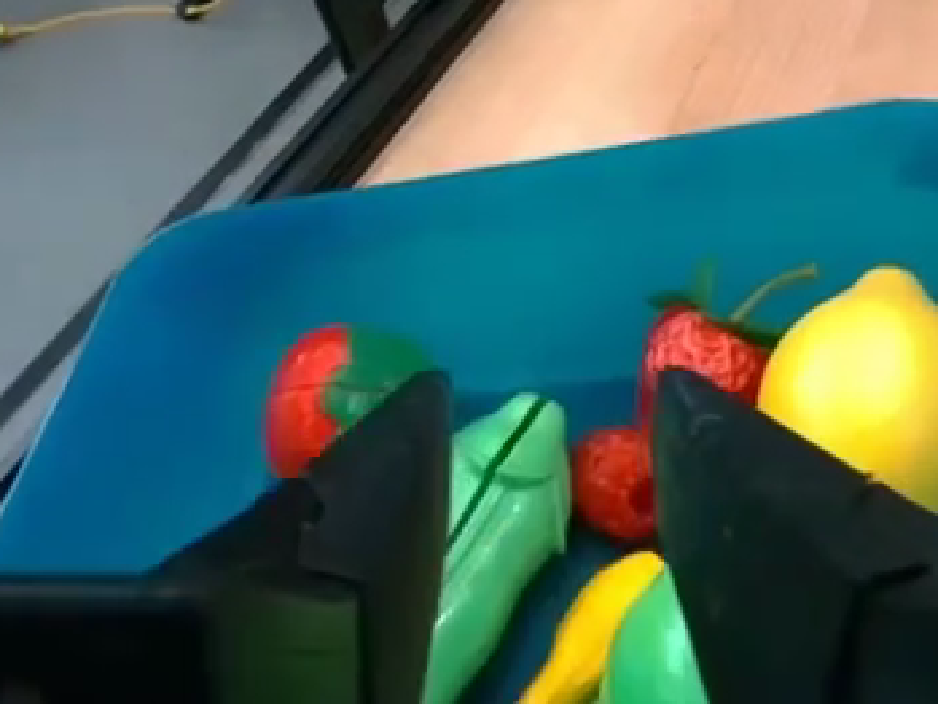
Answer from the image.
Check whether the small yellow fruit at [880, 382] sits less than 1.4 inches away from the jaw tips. no
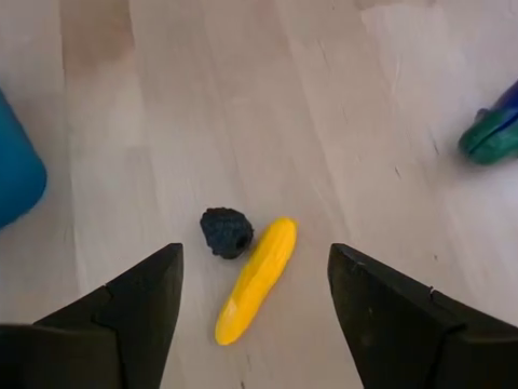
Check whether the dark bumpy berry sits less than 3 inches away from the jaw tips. yes
